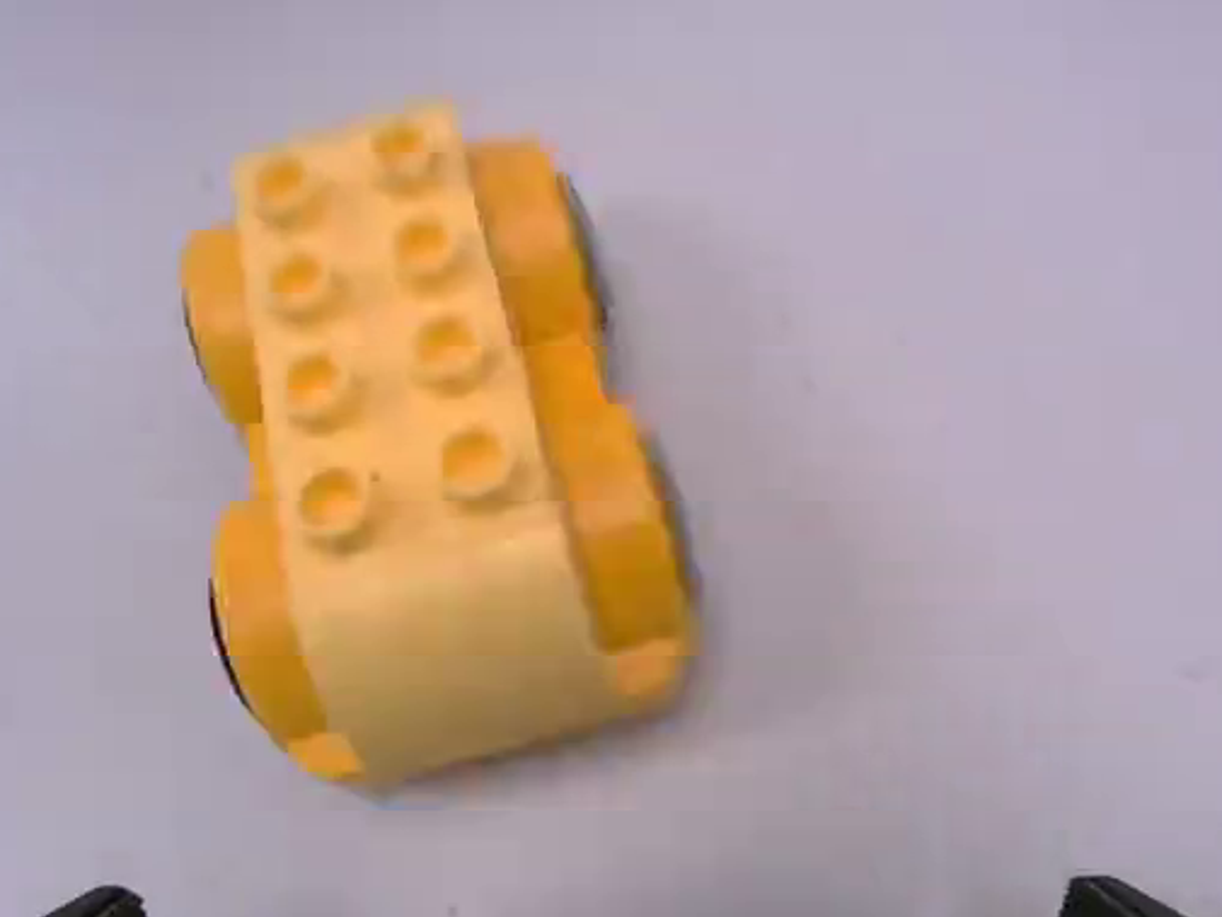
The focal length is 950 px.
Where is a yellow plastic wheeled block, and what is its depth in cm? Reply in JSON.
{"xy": [429, 460], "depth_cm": 10.3}
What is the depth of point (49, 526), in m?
0.155
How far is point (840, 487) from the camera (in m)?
0.141
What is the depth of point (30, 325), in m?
0.171
